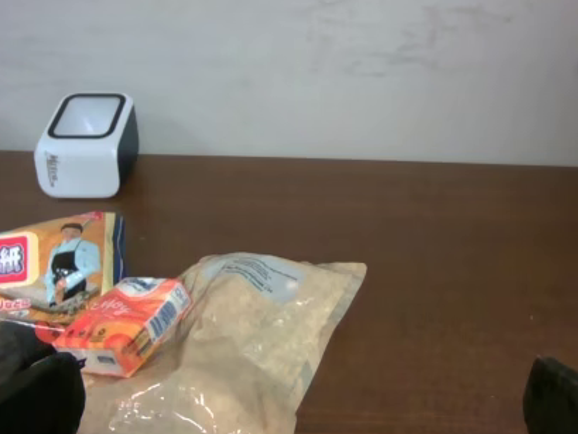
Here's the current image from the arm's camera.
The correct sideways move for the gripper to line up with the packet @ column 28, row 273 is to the left.
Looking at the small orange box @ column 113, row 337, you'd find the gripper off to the right in this shot.
